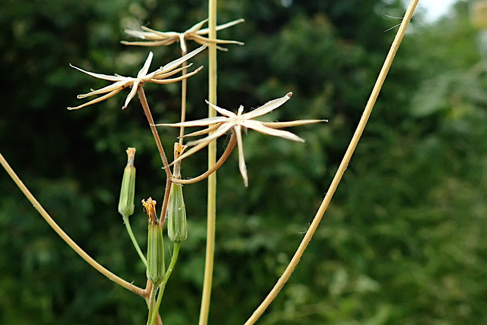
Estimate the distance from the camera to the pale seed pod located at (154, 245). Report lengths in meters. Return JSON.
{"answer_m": 0.095}
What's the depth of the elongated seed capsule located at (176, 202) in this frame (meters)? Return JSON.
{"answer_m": 0.098}
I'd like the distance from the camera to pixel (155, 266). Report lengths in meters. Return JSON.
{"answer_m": 0.096}
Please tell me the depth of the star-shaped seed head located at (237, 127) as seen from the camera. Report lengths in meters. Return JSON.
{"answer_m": 0.087}
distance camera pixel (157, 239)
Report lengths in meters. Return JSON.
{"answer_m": 0.096}
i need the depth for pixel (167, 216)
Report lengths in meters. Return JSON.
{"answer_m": 0.100}
